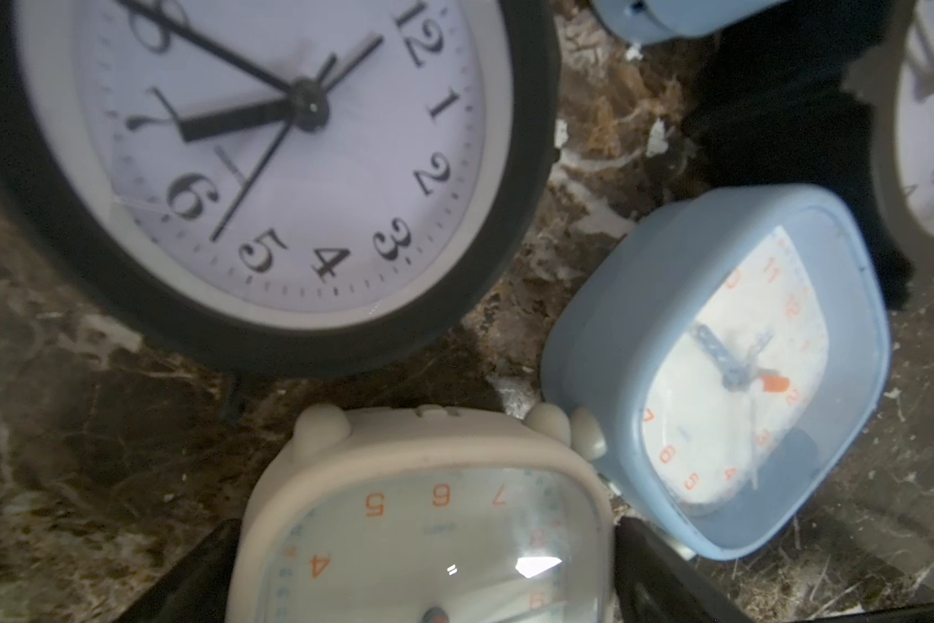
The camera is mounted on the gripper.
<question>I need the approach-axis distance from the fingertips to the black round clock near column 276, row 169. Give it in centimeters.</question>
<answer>0.6 centimeters</answer>
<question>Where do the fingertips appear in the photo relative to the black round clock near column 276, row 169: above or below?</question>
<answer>Below</answer>
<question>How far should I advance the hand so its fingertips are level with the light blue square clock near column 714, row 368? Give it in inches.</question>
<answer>1.2 inches</answer>
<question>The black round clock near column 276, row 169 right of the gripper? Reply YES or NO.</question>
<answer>NO</answer>
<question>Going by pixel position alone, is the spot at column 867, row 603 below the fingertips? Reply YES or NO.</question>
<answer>YES</answer>
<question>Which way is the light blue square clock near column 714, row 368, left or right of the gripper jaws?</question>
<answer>Right</answer>
